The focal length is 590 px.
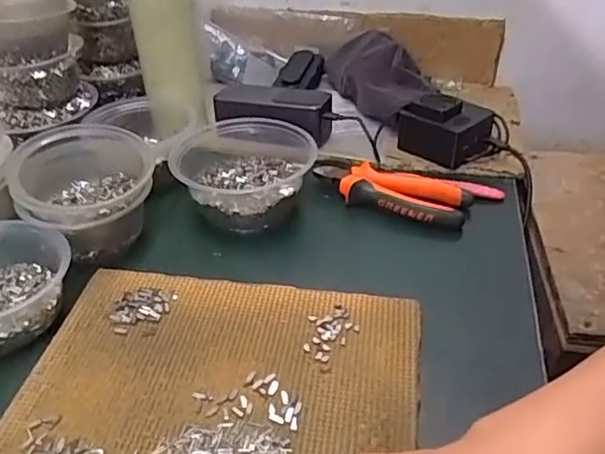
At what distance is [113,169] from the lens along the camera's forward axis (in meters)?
0.544

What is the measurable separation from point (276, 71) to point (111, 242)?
390 millimetres

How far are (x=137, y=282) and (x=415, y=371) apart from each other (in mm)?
233

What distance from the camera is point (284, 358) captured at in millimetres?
413

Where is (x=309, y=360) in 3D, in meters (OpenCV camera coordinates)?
(0.005, 0.094, 0.411)

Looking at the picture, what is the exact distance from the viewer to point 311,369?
15.96 inches

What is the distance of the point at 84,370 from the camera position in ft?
1.344

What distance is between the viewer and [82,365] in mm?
413

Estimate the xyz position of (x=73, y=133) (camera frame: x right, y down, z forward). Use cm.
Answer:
(-20.9, -8.5, 53.2)

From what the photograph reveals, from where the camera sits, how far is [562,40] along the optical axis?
0.745 metres

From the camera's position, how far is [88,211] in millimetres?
467

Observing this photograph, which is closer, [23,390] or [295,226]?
[23,390]

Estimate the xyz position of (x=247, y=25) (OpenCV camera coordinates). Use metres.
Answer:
(-0.076, -0.277, 0.813)

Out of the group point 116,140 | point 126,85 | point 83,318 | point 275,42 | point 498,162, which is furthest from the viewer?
point 275,42

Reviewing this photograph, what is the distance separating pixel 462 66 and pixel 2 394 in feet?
2.287

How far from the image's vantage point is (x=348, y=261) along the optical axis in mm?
564

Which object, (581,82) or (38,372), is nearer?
(38,372)

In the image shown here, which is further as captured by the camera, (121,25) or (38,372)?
(121,25)

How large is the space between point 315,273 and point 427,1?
1.916ft

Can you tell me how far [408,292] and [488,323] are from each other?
0.079m

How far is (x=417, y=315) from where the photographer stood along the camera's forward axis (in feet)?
1.467

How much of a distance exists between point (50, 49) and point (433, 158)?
0.413 m

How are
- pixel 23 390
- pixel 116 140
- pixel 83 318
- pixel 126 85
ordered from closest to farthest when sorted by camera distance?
pixel 23 390
pixel 83 318
pixel 116 140
pixel 126 85
